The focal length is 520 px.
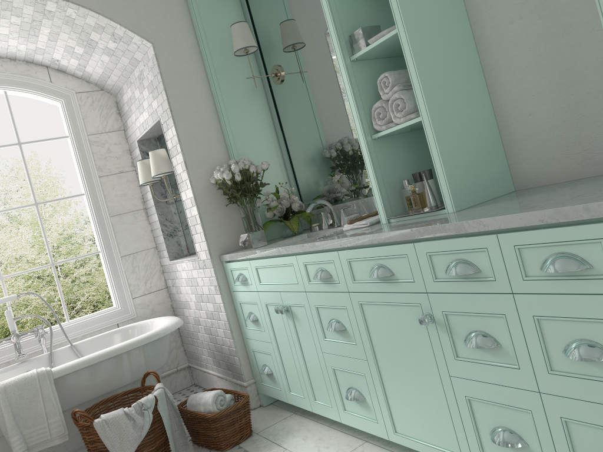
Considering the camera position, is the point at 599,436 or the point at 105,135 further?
the point at 105,135

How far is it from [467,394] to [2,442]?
2.78 meters

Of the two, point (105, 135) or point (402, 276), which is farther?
point (105, 135)

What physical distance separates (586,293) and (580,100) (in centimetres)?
96

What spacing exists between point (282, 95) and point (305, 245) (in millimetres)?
1574

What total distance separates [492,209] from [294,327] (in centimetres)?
153

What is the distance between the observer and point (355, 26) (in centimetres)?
272

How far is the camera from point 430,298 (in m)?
2.11

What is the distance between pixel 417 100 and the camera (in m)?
2.31

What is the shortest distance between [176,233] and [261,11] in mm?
2011

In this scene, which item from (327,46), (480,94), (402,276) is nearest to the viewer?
(402,276)

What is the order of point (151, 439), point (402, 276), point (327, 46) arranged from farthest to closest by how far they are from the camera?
point (327, 46) → point (151, 439) → point (402, 276)

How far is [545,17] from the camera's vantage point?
2203 millimetres

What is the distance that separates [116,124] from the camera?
475cm

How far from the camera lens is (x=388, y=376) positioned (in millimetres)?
2475

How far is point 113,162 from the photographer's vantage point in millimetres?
4687

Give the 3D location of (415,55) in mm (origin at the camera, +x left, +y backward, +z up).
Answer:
(-497, -2277, 651)

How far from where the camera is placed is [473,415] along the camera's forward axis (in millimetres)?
2073

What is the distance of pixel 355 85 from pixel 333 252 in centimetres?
86

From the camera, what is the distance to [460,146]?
2.35 m

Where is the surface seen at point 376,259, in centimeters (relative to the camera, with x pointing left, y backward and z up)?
(-34, -235, -25)

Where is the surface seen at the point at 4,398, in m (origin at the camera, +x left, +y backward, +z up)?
(1.73, -3.04, -1.13)

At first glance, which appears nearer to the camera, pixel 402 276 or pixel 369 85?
pixel 402 276
